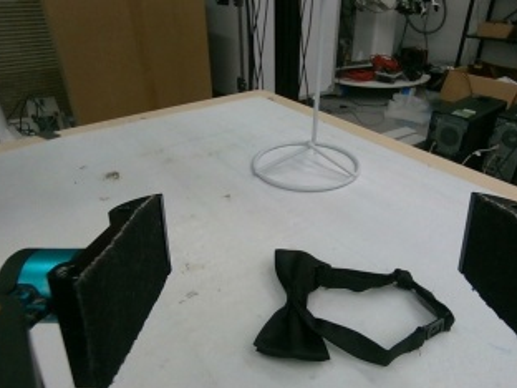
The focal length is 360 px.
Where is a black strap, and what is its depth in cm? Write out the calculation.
Location: (292, 335)
Opposite edges: (285, 303), (440, 331)
Span in pixels = sqrt((440 - 285)**2 + (331 - 303)**2) = 158 px
True span ~ 10.5 cm
Distance from the camera = focal length * true span / span in pixels = 360 * 10.5 / 158 = 23.9 cm
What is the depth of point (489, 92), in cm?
222.8
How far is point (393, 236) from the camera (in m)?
0.340
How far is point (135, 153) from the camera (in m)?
0.503
